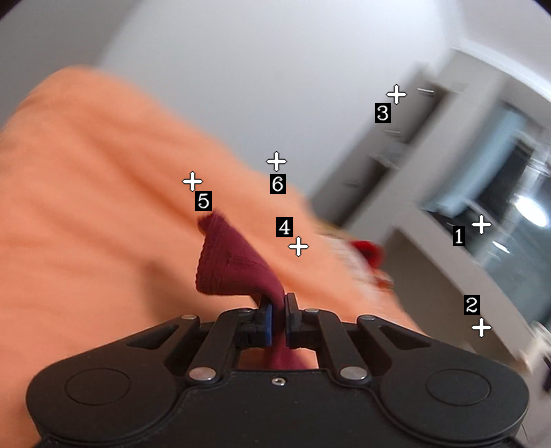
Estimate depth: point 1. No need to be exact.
1.9 metres

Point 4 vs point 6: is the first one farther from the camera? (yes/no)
No

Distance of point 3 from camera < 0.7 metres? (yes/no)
No

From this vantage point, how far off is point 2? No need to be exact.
1.5 metres

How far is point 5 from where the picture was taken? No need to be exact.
0.3 metres

